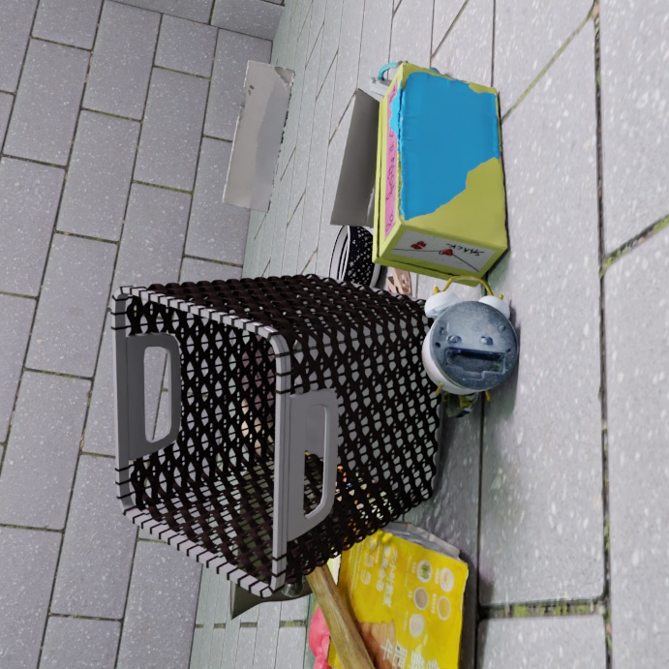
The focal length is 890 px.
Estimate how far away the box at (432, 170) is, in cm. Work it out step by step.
Edges: (443, 74), (436, 277)
True span ≈ 21.3 cm
Span in the image = √((443 − 436)² + (277 − 74)²) = 203 px
Distance from the camera = focal length × true span ÷ span in the image = 890 × 21.3 ÷ 203 = 93.4 cm
